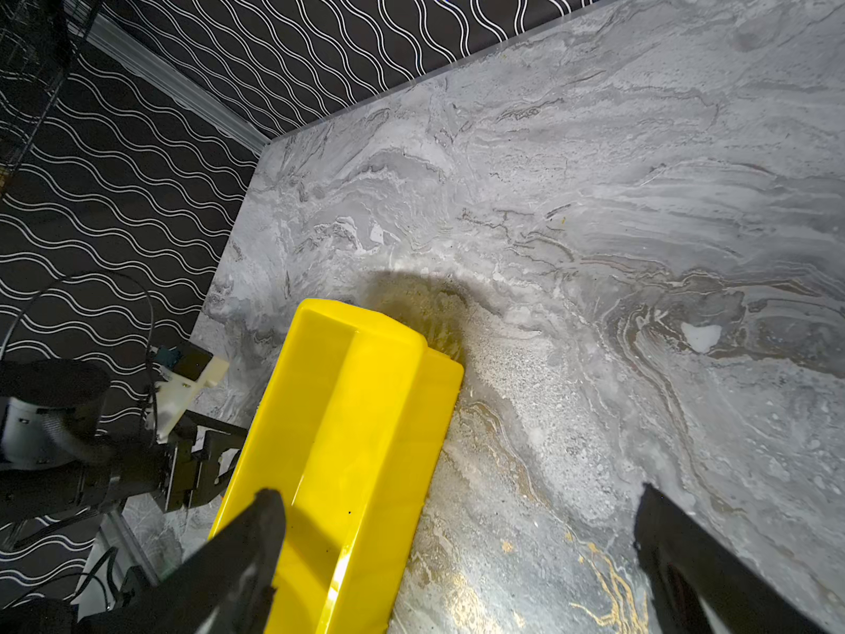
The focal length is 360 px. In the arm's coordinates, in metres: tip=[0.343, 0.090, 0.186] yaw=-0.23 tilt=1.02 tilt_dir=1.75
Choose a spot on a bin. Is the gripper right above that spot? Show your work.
Bin: pixel (356, 411)
Spot straight below the gripper: (606, 493)
Offset right in the image ~ -0.240 m
Offset up in the image ~ 0.071 m
Image right, in the arm's axes = (cos(yaw), sin(yaw)) = (cos(-0.23), sin(-0.23)) = (0.974, -0.228)
Image up, in the arm's axes = (-sin(yaw), cos(yaw)) = (0.228, 0.974)
Move = offset right * image right + offset up * image up = -0.240 * (0.974, -0.228) + 0.071 * (0.228, 0.974) = (-0.218, 0.124) m
Target = tip + move = (0.343, 0.090) + (-0.218, 0.124) = (0.125, 0.214) m
Length of the move = sqrt((-0.218)**2 + 0.124**2) = 0.251 m
Lined up (within 0.02 m)? 0.251 >= 0.02, so no
